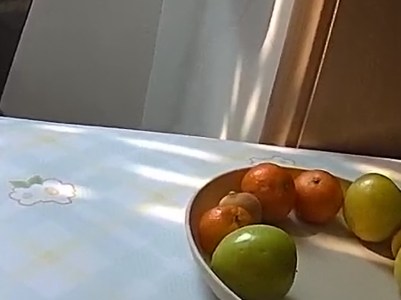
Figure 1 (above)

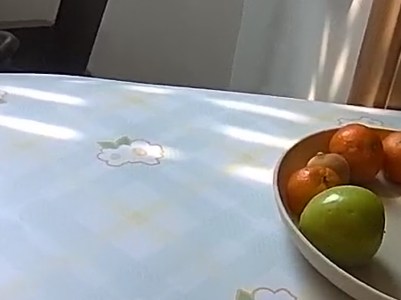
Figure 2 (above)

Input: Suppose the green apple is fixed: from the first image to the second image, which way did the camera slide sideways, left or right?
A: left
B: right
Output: A
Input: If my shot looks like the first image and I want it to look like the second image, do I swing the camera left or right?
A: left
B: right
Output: A
